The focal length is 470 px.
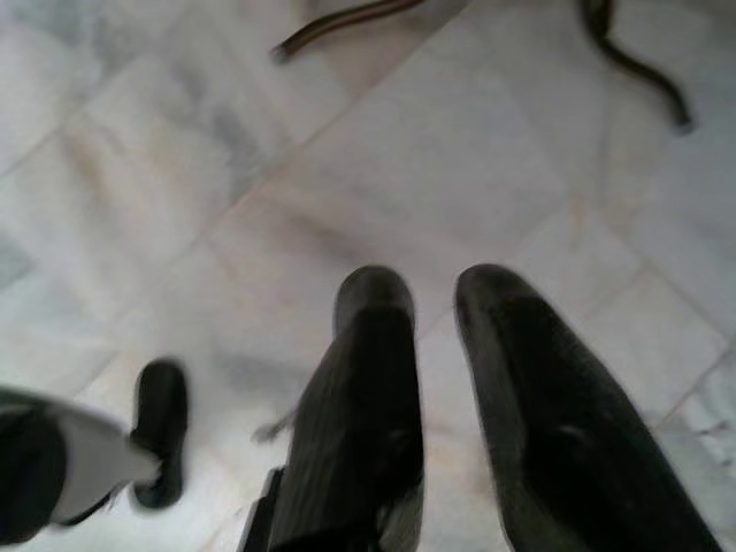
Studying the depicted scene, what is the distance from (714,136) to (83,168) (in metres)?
1.031

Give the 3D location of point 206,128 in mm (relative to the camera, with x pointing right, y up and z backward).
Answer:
(-239, 208, -671)

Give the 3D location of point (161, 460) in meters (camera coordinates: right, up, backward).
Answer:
(-0.264, -0.236, -0.580)

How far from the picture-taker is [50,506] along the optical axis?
13.27 inches

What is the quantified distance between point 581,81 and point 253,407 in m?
0.767

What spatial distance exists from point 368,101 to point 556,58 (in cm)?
37.6

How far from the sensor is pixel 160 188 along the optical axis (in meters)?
0.658

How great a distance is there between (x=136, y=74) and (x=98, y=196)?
18.8cm

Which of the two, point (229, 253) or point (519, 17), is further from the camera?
point (519, 17)

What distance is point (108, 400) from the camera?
2.078ft

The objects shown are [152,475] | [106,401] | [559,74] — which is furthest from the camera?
[559,74]

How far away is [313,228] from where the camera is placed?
66.2cm

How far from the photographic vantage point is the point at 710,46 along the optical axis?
33.42 inches

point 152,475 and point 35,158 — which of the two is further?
point 35,158

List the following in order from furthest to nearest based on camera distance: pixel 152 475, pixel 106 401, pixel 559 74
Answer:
pixel 559 74, pixel 106 401, pixel 152 475

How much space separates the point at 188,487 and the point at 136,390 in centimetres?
14.9

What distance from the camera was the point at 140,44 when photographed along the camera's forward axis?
0.681 meters

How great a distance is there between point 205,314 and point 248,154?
0.236 meters

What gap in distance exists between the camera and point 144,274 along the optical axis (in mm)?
645

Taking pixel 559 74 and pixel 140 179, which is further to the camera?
pixel 559 74

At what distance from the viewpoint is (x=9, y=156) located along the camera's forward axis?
2.139 ft

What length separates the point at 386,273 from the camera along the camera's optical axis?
0.298 feet

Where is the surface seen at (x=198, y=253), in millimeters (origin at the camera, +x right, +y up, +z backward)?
(-243, 25, -651)
